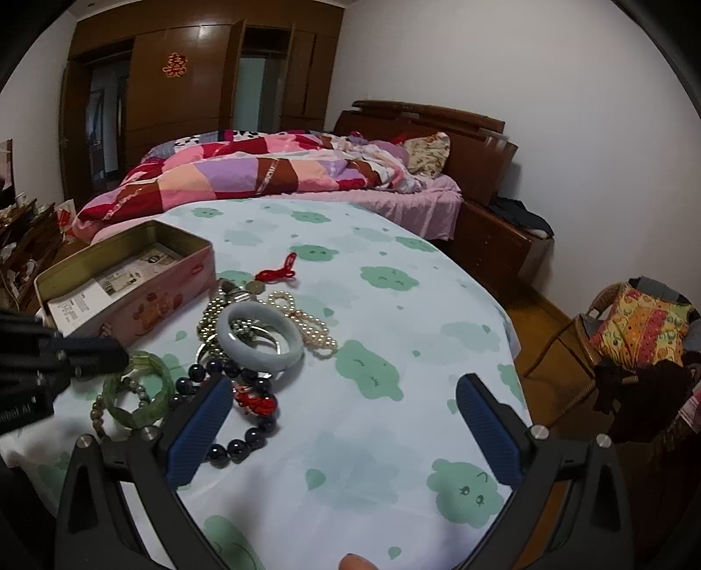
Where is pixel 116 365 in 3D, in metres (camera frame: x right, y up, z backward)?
(-0.136, -0.040, -0.116)

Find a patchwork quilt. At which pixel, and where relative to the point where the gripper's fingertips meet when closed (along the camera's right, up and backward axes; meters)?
[263, 176], offset (-0.311, 0.524, -0.824)

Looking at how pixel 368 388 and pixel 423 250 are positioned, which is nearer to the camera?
pixel 368 388

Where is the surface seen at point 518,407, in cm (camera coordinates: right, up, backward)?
(15.3, -9.4, -18.3)

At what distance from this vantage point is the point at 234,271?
1.008ft

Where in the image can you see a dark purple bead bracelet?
(246,439)

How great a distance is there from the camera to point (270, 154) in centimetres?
109.7

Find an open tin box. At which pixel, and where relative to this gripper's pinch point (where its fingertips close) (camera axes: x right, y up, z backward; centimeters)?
(132, 298), offset (-18.0, 3.7, -4.9)

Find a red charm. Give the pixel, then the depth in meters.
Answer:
[254,401], 0.156 meters

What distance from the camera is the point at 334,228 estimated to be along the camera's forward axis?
424mm

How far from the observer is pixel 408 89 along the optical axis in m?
1.891

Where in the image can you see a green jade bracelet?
(140, 395)

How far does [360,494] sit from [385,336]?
0.147 metres

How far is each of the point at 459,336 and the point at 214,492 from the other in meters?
0.247

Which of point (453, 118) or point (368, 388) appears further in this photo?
point (453, 118)

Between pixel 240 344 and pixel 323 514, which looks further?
pixel 240 344

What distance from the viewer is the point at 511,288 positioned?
1323mm

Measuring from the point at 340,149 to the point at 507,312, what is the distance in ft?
4.707

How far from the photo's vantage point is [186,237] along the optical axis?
0.281 meters

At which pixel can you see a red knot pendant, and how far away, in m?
(281, 272), 0.300 m

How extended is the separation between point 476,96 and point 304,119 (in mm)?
2347

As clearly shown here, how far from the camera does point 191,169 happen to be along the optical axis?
823mm

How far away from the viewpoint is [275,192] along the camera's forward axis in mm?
997
